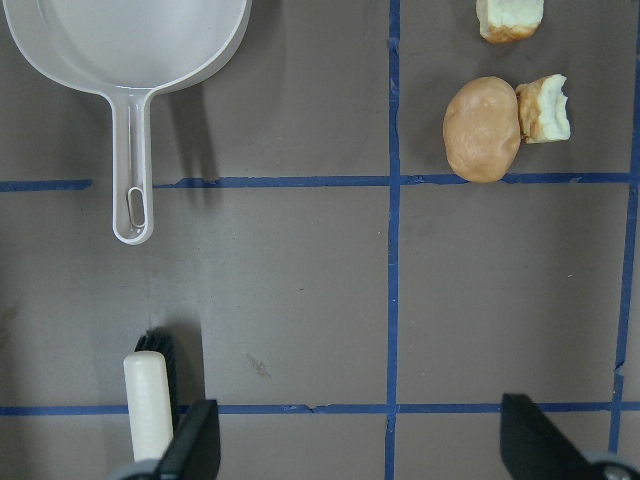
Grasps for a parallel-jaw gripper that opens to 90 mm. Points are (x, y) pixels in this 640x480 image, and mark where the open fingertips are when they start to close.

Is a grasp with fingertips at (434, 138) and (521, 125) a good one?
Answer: Yes

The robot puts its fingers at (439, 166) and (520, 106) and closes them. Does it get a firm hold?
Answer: Yes

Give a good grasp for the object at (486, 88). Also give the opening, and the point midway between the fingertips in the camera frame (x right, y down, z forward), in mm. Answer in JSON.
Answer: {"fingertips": [[432, 135], [522, 127]], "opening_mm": 81, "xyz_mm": [141, -99, 423]}

